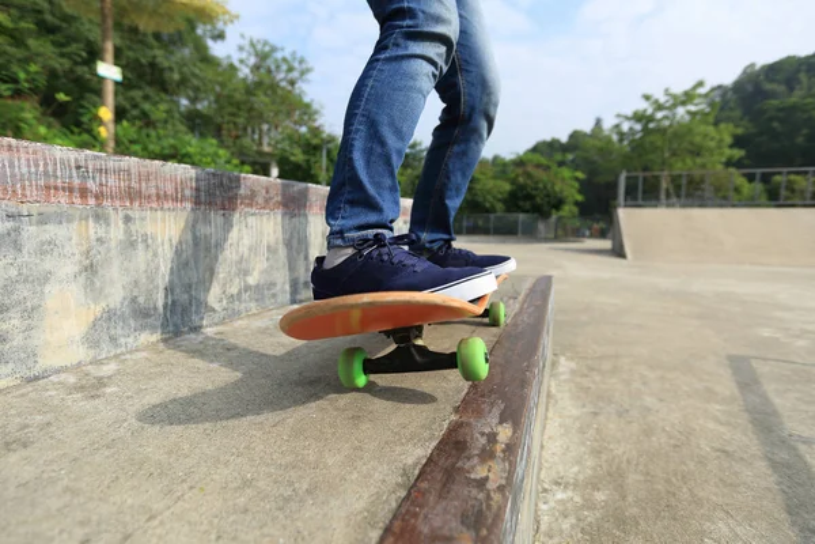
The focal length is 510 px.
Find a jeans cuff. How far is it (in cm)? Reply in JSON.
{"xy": [355, 237], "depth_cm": 72.7}
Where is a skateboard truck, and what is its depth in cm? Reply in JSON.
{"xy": [413, 358], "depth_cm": 73.7}
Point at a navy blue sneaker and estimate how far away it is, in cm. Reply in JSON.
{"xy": [395, 272], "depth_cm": 71.2}
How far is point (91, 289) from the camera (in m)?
0.83
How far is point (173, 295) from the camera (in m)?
0.98
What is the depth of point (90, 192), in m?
0.82
